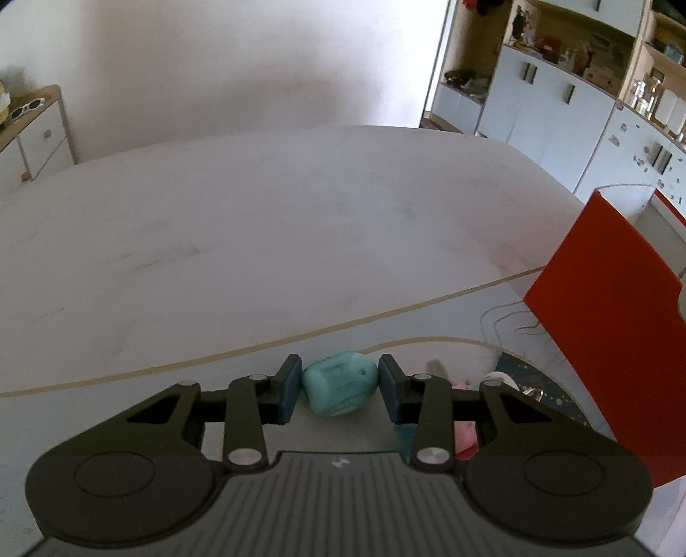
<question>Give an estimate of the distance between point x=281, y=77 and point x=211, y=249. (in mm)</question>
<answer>That's roughly 882mm.</answer>
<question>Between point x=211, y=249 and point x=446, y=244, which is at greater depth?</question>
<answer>Probably point x=446, y=244.</answer>
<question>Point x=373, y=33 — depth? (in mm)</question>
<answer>Point x=373, y=33 sits about 803mm away.</answer>
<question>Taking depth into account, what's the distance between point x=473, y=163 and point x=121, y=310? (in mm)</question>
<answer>Close to 426mm.</answer>
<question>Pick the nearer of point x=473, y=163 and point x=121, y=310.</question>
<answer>Point x=121, y=310 sits closer.</answer>
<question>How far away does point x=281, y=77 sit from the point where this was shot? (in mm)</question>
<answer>838mm or so.</answer>
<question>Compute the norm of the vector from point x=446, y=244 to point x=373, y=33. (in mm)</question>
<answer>Roughly 958mm.</answer>
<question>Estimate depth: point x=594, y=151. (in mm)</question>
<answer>It's 1319mm away.</answer>
